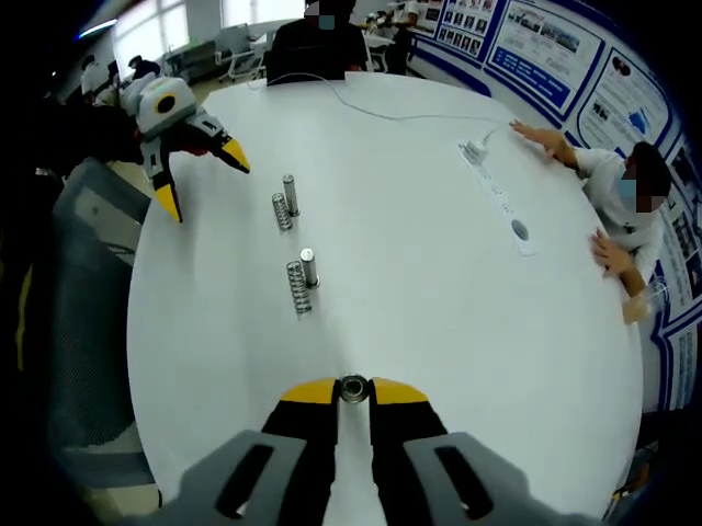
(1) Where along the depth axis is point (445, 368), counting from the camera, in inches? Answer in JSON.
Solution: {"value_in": 8.2}
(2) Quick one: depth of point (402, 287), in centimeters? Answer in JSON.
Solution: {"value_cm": 24.3}
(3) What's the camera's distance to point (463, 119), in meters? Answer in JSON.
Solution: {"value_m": 0.466}
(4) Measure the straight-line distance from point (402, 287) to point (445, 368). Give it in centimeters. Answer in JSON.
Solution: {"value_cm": 9.9}
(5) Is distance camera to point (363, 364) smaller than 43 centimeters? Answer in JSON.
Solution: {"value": true}
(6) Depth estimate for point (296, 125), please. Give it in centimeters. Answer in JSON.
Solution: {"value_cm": 36.1}
